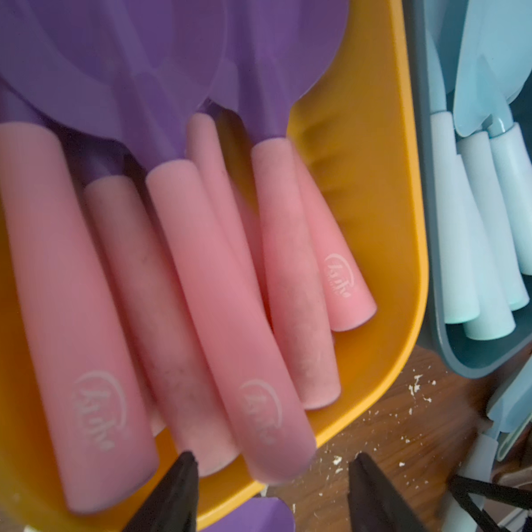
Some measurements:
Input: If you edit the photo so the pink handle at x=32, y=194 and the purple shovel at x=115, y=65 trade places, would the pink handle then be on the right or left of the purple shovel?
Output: right
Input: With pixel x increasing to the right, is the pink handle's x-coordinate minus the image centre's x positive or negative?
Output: negative
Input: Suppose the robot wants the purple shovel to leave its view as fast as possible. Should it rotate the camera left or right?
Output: right
